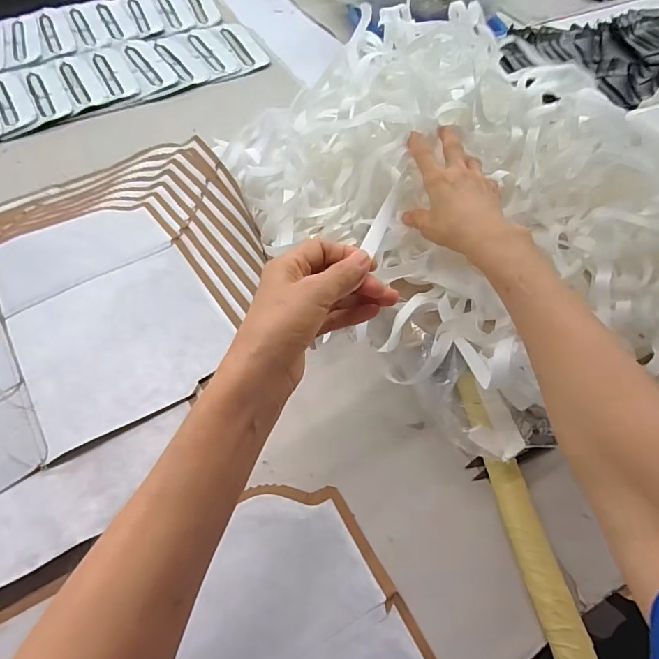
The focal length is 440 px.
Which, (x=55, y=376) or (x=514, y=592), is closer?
(x=514, y=592)

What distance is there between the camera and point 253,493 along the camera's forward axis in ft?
1.273

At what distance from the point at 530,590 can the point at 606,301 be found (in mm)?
257

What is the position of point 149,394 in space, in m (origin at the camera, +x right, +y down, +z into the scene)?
(-0.173, 0.063, 0.426)

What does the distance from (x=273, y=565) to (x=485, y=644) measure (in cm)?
16.6

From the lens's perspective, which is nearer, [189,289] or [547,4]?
[189,289]

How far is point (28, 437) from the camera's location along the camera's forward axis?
386 millimetres

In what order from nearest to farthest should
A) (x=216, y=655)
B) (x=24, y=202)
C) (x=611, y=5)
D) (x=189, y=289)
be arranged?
(x=216, y=655), (x=189, y=289), (x=24, y=202), (x=611, y=5)

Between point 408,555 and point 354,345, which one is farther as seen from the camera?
point 354,345

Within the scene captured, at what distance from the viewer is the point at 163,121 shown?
734mm

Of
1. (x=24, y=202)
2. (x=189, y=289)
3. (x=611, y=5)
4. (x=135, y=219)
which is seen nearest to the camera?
(x=189, y=289)

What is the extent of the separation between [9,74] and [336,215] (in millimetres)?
764

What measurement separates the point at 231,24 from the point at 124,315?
78.8 cm

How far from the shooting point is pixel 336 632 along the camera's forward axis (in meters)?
0.328

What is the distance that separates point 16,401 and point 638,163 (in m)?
0.600

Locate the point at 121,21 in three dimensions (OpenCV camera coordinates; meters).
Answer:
(-0.440, -0.653, 0.941)

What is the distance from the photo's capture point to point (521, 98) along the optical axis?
0.510m

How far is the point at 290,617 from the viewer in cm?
33.4

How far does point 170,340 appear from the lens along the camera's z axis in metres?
0.463

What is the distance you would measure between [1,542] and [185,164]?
0.488 m

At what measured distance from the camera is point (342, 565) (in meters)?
0.354

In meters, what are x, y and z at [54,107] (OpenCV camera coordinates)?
(-0.468, -0.377, 0.756)

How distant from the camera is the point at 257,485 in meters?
0.394
